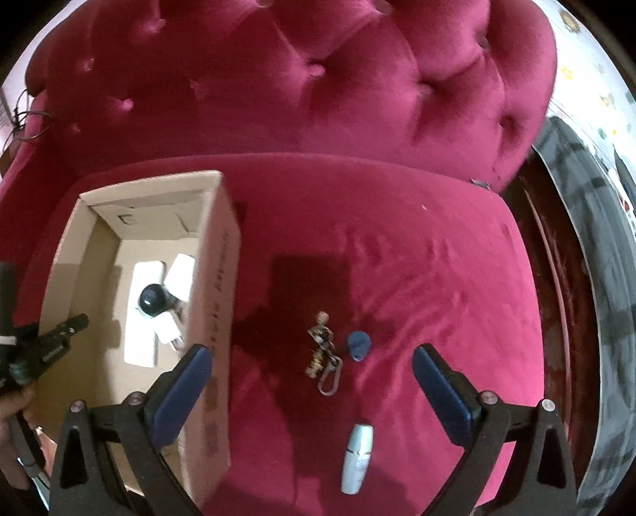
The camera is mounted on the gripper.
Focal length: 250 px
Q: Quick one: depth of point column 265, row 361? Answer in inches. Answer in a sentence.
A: Along the camera's viewing axis, point column 265, row 361 is 10 inches out.
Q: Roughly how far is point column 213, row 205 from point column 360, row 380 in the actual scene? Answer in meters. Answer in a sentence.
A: A string stretched from point column 213, row 205 to point column 360, row 380 would measure 0.23 meters.
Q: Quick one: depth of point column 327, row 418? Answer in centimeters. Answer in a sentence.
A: The distance from the camera to point column 327, row 418 is 23 centimeters.
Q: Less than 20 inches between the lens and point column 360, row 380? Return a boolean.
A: true
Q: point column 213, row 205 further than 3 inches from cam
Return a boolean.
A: true
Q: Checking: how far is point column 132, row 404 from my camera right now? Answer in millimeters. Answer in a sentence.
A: Point column 132, row 404 is at a depth of 58 millimeters.
